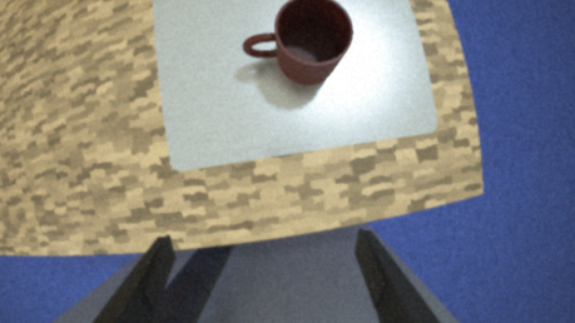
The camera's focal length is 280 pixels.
Measure the sideways offset of the mug from the jaws.

5.4 centimeters to the right

Give the up/down error between the gripper's forward axis and the mug, measured in the wrist camera view.

8.5 centimeters up

As viewed from the wrist camera, by how much is pixel 248,84 above or below the gripper's line?

2.5 centimeters up

